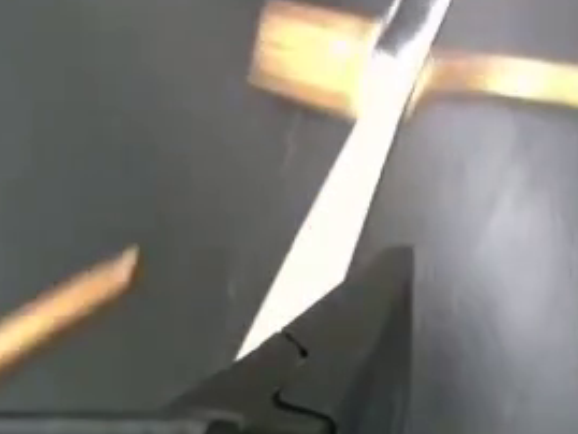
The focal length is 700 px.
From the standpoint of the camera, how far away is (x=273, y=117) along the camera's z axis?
0.213 metres

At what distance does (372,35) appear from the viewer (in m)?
0.212

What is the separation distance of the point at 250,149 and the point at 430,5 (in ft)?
0.233

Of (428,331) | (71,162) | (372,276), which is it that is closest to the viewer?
(372,276)

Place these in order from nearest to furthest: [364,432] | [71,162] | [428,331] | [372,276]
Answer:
[364,432], [372,276], [428,331], [71,162]

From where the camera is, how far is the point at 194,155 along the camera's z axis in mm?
214

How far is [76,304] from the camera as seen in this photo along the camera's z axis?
0.694 feet

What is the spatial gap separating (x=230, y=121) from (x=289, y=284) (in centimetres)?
5.2

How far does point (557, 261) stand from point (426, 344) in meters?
0.045

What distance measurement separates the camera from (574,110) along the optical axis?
198 millimetres

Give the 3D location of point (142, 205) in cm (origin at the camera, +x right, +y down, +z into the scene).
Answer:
(-4.0, -0.4, 21.4)

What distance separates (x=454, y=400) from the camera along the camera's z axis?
0.627 ft

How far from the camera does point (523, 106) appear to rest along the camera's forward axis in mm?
201

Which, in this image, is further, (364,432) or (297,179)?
(297,179)

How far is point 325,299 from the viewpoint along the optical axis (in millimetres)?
85

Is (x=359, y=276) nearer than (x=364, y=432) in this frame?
No

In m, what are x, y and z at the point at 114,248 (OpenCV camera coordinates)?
(-0.047, 0.008, 0.213)

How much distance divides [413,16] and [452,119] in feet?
0.117

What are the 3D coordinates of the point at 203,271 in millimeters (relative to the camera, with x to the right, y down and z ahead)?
(-23, 15, 208)

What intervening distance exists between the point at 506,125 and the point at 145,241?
0.109 meters

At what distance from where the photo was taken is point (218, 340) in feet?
0.669

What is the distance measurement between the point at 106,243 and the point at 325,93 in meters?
0.075

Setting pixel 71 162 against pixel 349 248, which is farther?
pixel 71 162
